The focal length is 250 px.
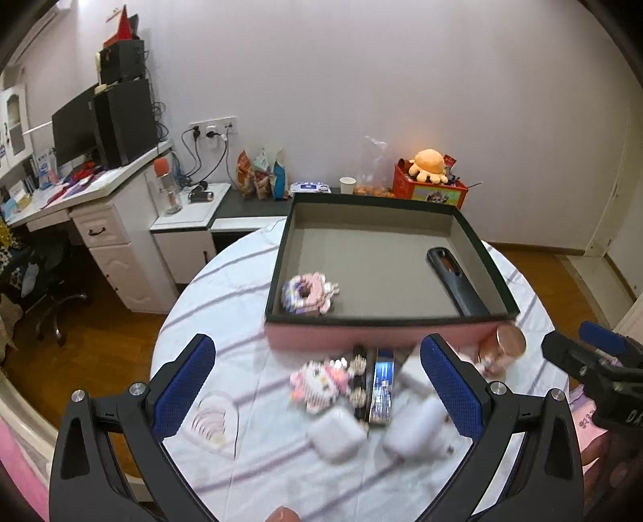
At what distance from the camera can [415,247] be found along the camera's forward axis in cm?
37.6

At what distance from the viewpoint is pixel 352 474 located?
15.4 centimetres

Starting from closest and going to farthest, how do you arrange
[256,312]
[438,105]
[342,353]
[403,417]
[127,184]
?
[403,417]
[342,353]
[256,312]
[127,184]
[438,105]

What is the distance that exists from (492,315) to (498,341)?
1.18 inches

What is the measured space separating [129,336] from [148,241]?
21.66 inches

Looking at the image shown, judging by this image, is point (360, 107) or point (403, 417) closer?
point (403, 417)

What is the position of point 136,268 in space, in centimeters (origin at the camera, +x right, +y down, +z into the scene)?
(-78.4, 1.7, 87.7)

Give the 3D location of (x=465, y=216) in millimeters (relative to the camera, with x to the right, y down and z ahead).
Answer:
(955, -307, 1347)

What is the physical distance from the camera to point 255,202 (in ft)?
3.65

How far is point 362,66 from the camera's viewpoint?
0.82 meters

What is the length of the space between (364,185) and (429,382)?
3.482 feet

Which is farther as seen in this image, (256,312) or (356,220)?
(356,220)

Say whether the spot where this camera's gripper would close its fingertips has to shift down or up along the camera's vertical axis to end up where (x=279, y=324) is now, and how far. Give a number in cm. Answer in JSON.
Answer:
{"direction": "down", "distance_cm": 2.0}

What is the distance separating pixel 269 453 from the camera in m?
0.17

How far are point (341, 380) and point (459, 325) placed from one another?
130 mm

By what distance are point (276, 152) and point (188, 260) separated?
662 millimetres

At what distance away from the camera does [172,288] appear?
1.15m

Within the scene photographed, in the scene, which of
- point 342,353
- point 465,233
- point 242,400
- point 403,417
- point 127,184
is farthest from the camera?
point 127,184

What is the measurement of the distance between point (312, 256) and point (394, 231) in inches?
6.13

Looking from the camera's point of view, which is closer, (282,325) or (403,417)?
(403,417)

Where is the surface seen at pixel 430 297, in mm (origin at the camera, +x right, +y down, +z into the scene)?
(152, 43, 301)

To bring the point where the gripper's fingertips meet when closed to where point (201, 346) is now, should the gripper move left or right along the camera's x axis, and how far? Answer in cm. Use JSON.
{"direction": "left", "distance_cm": 4.9}

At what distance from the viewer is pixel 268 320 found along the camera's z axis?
221mm

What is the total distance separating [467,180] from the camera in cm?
117.8

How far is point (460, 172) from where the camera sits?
1147 millimetres

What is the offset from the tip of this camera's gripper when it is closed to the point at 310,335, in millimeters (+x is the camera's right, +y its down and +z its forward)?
(-5, 33, 100)

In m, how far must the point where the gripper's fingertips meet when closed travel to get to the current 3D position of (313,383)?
0.10
